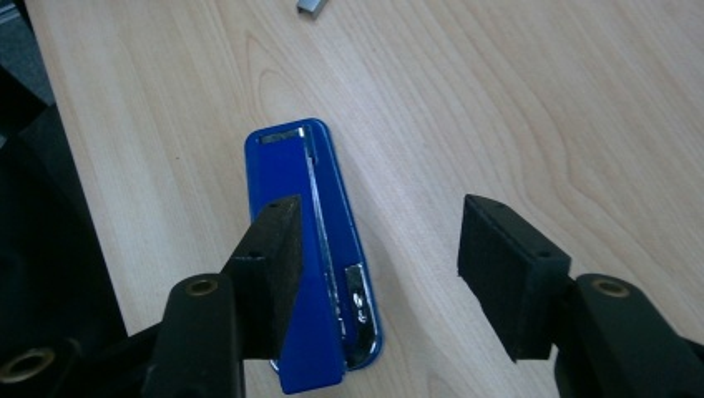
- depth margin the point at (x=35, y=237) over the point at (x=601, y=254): 1.8 inches
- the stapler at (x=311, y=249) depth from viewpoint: 6.5 inches
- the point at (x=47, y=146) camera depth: 11.8 inches
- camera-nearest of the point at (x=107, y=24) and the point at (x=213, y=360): the point at (x=213, y=360)
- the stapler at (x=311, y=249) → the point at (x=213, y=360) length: 4.5 inches
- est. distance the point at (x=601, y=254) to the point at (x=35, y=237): 13.4 inches
